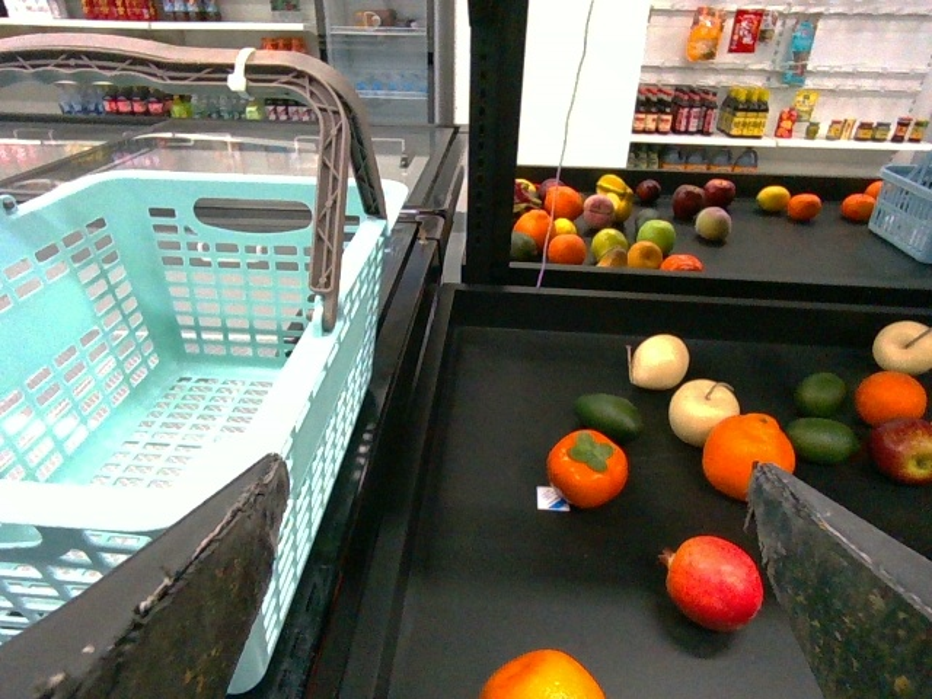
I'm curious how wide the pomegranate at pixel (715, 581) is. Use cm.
Approximately 7.9 centimeters.
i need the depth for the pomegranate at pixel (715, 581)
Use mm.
Depth: 498 millimeters.
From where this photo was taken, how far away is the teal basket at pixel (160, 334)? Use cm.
Approximately 55.1 centimeters.
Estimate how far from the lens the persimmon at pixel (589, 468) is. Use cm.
The persimmon at pixel (589, 468) sits about 62.0 centimeters away.
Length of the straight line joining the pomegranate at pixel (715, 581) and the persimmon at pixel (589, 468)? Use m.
About 0.166 meters apart.
